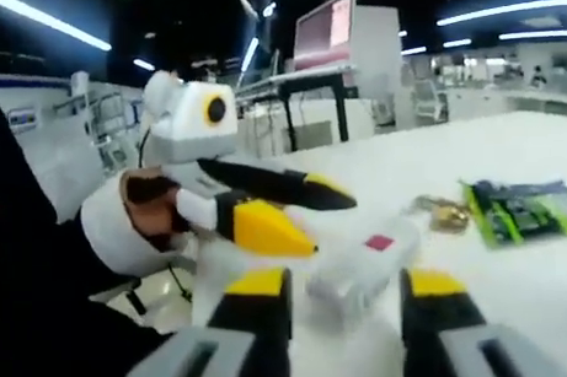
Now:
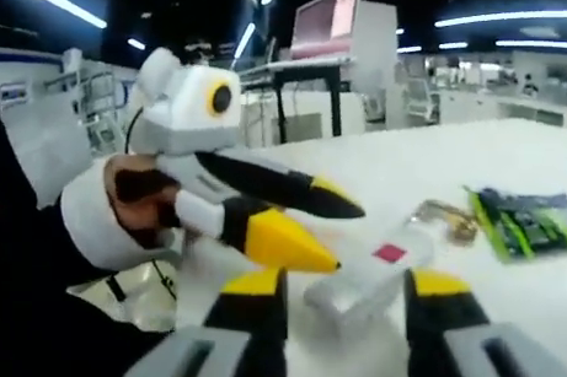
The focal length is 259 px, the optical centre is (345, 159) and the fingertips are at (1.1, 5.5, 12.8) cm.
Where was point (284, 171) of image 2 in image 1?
[280, 170]
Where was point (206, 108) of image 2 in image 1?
[203, 119]
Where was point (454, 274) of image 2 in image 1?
[450, 273]
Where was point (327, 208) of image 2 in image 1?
[321, 201]
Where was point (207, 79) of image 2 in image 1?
[202, 93]
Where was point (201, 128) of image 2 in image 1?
[200, 137]
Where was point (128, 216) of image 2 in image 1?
[144, 223]
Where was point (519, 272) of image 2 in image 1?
[507, 256]
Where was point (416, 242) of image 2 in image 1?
[404, 232]
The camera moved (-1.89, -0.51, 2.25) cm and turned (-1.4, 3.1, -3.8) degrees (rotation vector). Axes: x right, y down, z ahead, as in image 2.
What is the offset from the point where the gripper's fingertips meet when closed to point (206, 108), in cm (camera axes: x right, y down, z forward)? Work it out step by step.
Same point in image 1: (203, 119)
Lens distortion: too large to triangulate
Depth ~ 17.2 cm
Right of the camera ~ -10.5 cm
Down from the camera ~ -3.9 cm
From the fingertips = (right, down, depth) - fingertips = (-10.5, -3.9, 17.2) - (1.1, 5.5, 12.8) = (-11.6, -9.4, 4.4) cm
If I closed now, would that point be between the fingertips? no
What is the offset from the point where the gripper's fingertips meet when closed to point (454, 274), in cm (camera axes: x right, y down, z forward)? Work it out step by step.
Same point in image 1: (450, 273)
Lens distortion: too large to triangulate
Depth ~ 16.0 cm
Right of the camera ~ 7.8 cm
Down from the camera ~ 8.2 cm
From the fingertips = (right, down, depth) - fingertips = (7.8, 8.2, 16.0) - (1.1, 5.5, 12.8) = (6.7, 2.7, 3.2) cm
If I closed now, would that point be between the fingertips? no
